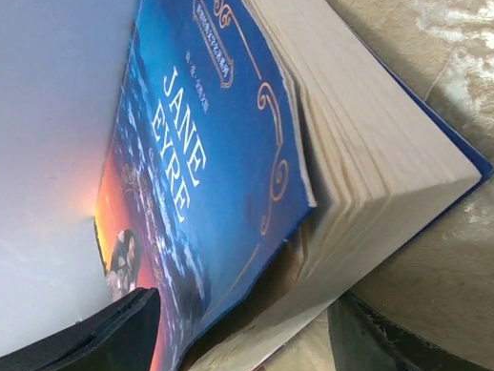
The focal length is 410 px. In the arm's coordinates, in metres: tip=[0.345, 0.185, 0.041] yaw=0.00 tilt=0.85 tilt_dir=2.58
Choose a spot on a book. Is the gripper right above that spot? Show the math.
Book: pixel (284, 166)
Where the gripper would land: (291, 269)
Error right in the picture ≈ 0.040 m
Error up in the picture ≈ 0.062 m
Picture right, in the arm's axes = (cos(yaw), sin(yaw)) = (cos(0.00), sin(0.00)) = (1.000, 0.000)
Picture up, in the arm's axes = (-sin(yaw), cos(yaw)) = (0.000, 1.000)
Move = error right × picture right + error up × picture up = 0.040 × (1.000, 0.000) + 0.062 × (0.000, 1.000) = (0.040, 0.062) m
New position = tip + move = (0.345, 0.185) + (0.040, 0.062) = (0.385, 0.247) m
Length of the move = √(0.040² + 0.062²) = 0.074 m
Lined up (within 0.02 m)? 0.074 ≥ 0.02, so no
